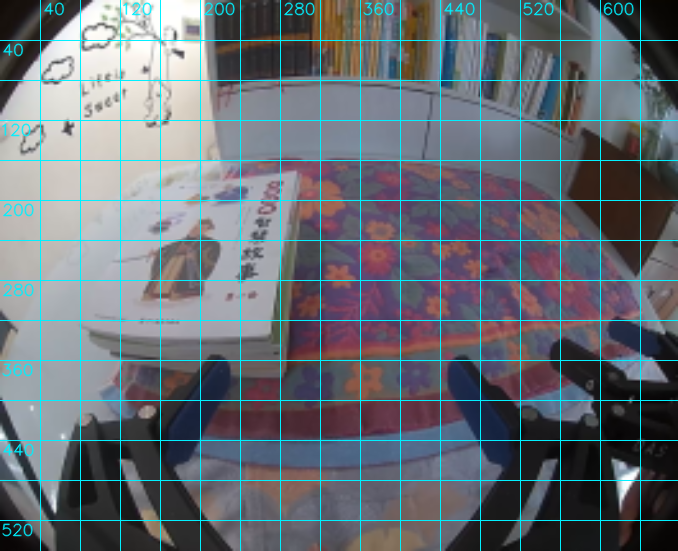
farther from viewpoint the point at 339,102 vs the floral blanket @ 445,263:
the point at 339,102
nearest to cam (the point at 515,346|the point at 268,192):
the point at 515,346
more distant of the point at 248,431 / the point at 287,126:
the point at 287,126
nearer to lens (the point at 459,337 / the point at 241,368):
the point at 241,368
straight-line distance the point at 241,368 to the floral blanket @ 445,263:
9.2 inches
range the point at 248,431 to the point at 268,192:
8.7 inches
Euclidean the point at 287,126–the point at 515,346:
23.2 inches
